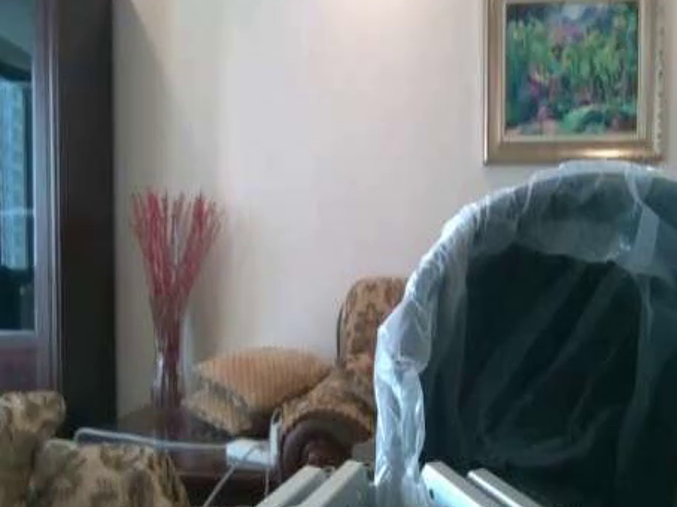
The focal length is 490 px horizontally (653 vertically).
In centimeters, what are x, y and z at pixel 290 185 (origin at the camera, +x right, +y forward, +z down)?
(-23.8, 243.8, -25.0)

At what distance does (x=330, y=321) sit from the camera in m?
2.370

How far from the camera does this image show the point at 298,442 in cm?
139.9

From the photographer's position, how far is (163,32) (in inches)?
100.01

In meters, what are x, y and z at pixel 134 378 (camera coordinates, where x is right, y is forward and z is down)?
(-1.022, 2.456, 0.472)

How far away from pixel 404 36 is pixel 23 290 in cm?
193.8

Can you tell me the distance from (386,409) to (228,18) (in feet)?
8.373

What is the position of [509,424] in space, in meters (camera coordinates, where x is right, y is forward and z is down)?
(0.098, 0.268, 0.073)

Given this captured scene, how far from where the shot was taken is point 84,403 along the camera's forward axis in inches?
87.34

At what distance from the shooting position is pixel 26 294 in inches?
84.25

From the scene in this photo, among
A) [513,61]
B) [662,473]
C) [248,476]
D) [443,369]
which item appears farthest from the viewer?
[513,61]

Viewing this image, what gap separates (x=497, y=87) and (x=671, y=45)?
33.20 inches

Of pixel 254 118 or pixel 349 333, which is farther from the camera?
pixel 254 118

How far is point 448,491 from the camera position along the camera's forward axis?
15.8 cm

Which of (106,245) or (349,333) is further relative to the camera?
(106,245)

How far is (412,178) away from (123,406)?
5.515ft

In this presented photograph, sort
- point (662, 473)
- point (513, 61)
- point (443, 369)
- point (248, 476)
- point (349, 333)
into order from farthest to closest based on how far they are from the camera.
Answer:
point (513, 61), point (349, 333), point (248, 476), point (662, 473), point (443, 369)

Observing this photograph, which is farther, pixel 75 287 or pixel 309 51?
pixel 309 51

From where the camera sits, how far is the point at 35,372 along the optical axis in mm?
2072

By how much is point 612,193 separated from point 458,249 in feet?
0.277

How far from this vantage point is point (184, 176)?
8.192 feet

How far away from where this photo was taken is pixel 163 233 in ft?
7.471

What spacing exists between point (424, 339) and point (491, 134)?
2.299 metres
